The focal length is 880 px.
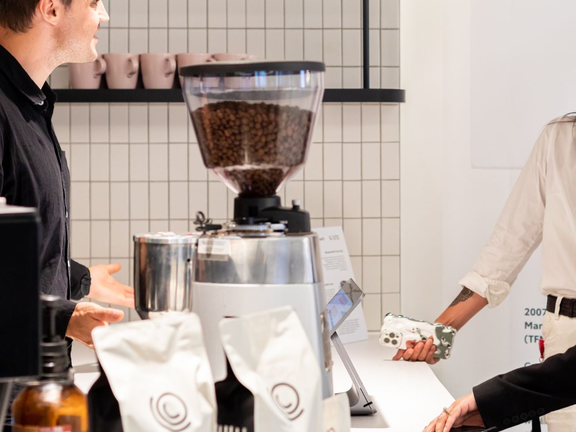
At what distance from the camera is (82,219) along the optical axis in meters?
3.07

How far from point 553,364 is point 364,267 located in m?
1.47

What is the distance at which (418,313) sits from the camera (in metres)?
3.11

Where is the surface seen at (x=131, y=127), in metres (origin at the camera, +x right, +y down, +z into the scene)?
(-0.53, -0.30, 3.05)

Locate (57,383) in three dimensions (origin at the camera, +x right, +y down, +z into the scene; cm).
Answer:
(-21, 15, 82)

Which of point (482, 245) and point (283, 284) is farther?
point (482, 245)

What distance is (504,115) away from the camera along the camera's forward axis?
2.89 m

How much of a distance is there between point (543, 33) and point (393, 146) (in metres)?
0.64

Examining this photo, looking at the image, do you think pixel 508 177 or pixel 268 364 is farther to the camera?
pixel 508 177

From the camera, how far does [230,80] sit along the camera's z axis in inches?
38.5

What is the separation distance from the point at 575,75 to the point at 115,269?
63.5 inches

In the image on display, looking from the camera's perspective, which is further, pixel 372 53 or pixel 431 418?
pixel 372 53

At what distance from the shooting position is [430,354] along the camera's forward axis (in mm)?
2076

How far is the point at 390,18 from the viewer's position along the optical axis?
3050mm

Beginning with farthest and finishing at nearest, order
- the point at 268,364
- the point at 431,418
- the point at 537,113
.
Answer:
1. the point at 537,113
2. the point at 431,418
3. the point at 268,364

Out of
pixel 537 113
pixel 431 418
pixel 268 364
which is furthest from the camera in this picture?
pixel 537 113

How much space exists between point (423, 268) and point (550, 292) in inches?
28.6

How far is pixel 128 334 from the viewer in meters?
0.79

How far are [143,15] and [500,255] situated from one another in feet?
4.77

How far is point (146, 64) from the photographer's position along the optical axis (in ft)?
9.22

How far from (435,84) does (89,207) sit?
4.17ft

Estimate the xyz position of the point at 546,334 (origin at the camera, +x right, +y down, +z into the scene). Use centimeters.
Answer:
(72, 33, 243)

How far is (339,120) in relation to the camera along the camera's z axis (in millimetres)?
3076
